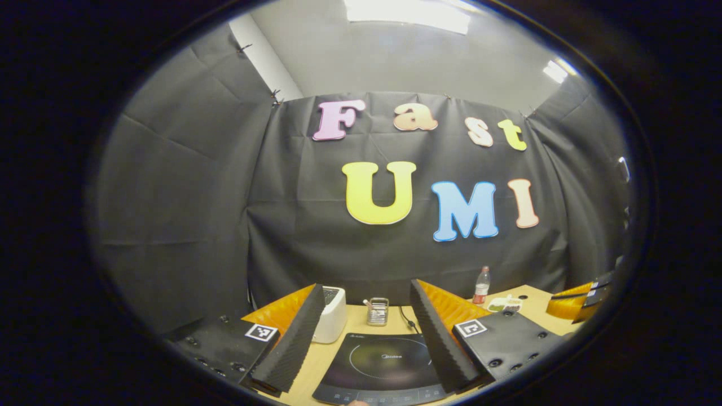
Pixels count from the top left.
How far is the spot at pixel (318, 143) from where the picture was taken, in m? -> The spot at pixel (318, 143) sits about 0.916 metres away.
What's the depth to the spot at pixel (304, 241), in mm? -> About 804 millimetres from the camera.
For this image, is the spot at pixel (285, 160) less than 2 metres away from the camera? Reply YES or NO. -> YES.
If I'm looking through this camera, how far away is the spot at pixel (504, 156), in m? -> I'd estimate 0.823 metres.
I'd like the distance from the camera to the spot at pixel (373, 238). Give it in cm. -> Roughly 79.3 centimetres.
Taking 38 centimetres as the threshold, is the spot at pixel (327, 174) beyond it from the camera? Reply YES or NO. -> YES.
